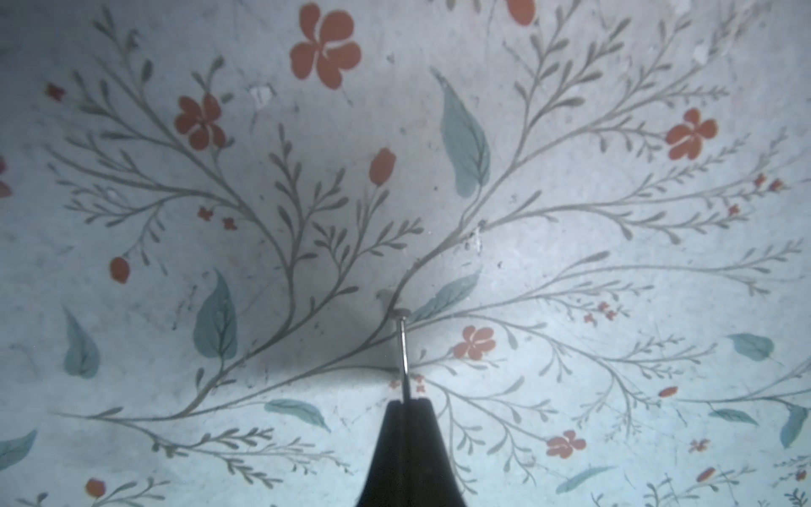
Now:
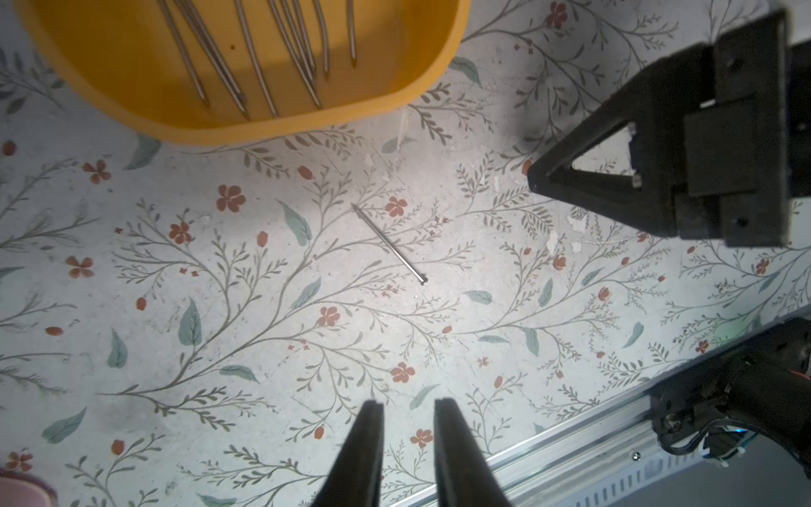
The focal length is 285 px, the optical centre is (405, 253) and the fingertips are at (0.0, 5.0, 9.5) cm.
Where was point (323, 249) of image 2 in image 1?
[503, 211]
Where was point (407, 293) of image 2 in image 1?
[629, 323]
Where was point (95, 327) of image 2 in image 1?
[32, 302]
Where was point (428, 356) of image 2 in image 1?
[616, 427]
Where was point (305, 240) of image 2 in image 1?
[472, 184]
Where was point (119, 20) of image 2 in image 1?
out of view
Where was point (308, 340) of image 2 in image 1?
[427, 377]
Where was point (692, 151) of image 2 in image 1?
out of view
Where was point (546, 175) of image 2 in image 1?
out of view
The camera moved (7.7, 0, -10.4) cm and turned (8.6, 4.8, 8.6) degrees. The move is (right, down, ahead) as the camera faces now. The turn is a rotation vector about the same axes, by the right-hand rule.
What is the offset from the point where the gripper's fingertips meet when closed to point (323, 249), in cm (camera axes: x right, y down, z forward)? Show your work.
In image 1: (503, 211)
Lens distortion: small
With the camera's turn undone = (503, 211) rotated by (-8.6, -4.8, -8.6) degrees = (472, 243)
Shift in x = 472 - 323 = 149 px
Pixels from centre = 472 - 405 = 67 px
Depth = (focal length × move right - pixels from centre × move ahead) / shift = (285 × 7.7 - 67 × (-10.4)) / 149 = (2194.5 - (-696.8)) / 149 = 2891.3 / 149 = 19.4 cm
Right of the camera = (x - centre x) × depth / focal length = (323 - 405) × 19.4 / 285 = -5.6 cm
Down from the camera = (y - centre y) × depth / focal length = (249 - 253) × 19.4 / 285 = -0.3 cm
Offset = (right, down, depth) - fingertips = (-5.6, -0.3, 19.4) - (0.0, 5.0, 9.5) = (-5.6, -5.3, 9.9) cm
Would the fingertips close on that exact spot? no
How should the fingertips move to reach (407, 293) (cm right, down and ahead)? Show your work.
In image 1: (629, 323)
Lens distortion: small
With the camera's turn undone = (629, 323) rotated by (-8.6, -4.8, -8.6) degrees = (611, 332)
Shift in x = 611 - 407 = 204 px
Pixels from centre = 611 - 405 = 206 px
Depth = (focal length × move right - pixels from centre × move ahead) / shift = (285 × 7.7 - 206 × (-10.4)) / 204 = (2194.5 - (-2142.4)) / 204 = 4336.9 / 204 = 21.3 cm
Right of the camera ≈ 0.2 cm
Down from the camera ≈ 2.8 cm
Offset = (right, down, depth) - fingertips = (0.2, 2.8, 21.3) - (0.0, 5.0, 9.5) = (0.2, -2.2, 11.8) cm
Would the fingertips close on that exact spot? no
